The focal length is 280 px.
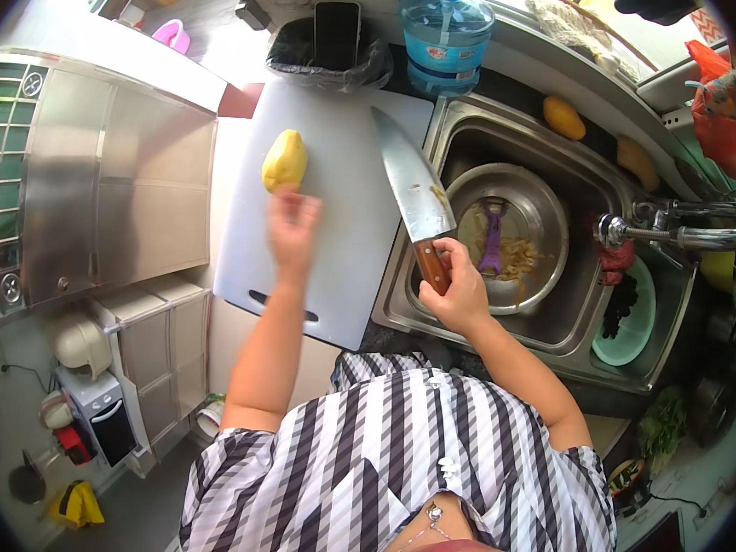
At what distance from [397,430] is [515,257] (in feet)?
1.877

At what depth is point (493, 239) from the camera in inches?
24.34

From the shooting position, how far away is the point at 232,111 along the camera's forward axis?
4.108 ft

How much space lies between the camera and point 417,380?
28.3cm

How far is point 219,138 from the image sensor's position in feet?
4.238

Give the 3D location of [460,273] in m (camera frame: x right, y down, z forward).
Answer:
(0.115, -0.003, 0.337)

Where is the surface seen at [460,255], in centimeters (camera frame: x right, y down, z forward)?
(11.5, -2.6, 33.9)

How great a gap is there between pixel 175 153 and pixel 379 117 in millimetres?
1232

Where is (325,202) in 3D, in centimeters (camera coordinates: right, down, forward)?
(-7.2, -12.4, 46.0)

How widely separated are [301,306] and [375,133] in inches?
11.43

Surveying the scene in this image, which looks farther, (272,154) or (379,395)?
(272,154)

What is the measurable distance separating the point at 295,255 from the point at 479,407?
0.897 ft

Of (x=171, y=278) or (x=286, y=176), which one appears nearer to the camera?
(x=286, y=176)

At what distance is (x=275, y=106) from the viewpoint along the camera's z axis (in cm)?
42.9

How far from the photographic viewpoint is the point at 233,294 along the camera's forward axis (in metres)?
0.501

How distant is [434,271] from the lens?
0.376m

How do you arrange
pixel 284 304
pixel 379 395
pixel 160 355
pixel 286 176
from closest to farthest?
pixel 379 395 < pixel 284 304 < pixel 286 176 < pixel 160 355

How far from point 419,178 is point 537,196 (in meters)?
0.350

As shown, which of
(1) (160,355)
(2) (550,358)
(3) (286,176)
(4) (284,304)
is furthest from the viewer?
(1) (160,355)

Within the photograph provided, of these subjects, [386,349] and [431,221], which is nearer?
[431,221]

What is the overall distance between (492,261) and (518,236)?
0.334 feet

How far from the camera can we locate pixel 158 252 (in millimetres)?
1038

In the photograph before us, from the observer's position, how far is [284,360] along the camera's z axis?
33.7 centimetres
